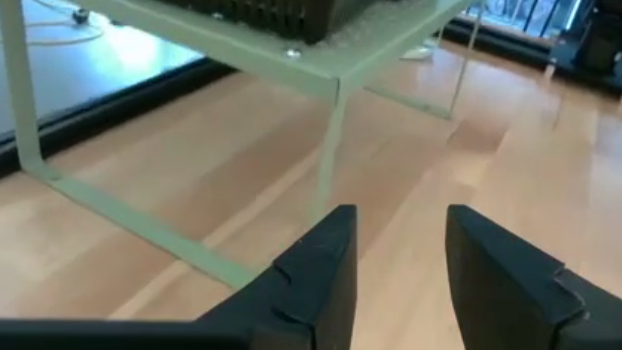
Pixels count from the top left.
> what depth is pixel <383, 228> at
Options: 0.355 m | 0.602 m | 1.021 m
0.355 m
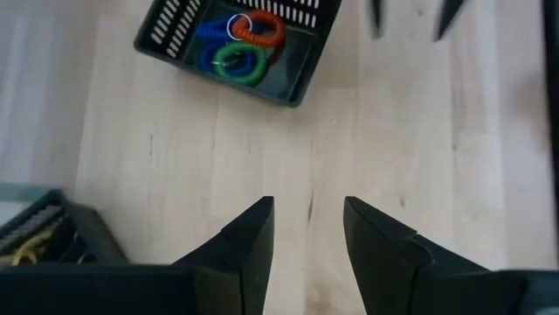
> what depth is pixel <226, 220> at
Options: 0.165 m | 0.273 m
0.273 m
